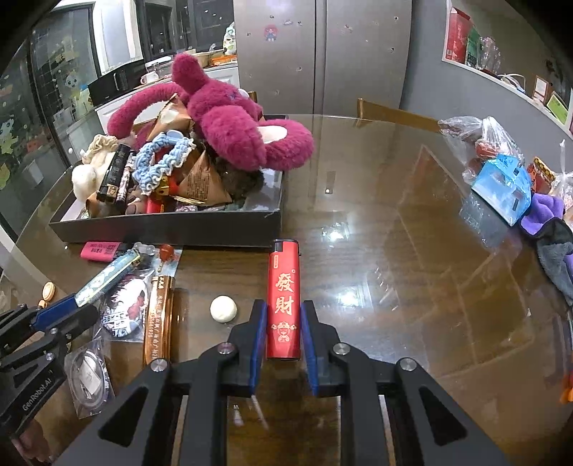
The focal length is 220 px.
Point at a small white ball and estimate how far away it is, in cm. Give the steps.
Position in the image: (223, 309)
Endpoints: (215, 298), (231, 321)
Apparent size = √((231 − 215)² + (321 − 298)²) = 28 px
Real size ≈ 1.9 cm
Distance = focal length × real size / apparent size = 220 × 1.9 / 28 = 14.9 cm
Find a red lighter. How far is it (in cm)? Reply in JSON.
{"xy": [284, 301], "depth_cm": 12.4}
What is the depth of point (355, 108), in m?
0.995
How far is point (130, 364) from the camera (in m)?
0.120
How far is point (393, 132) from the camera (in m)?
0.354
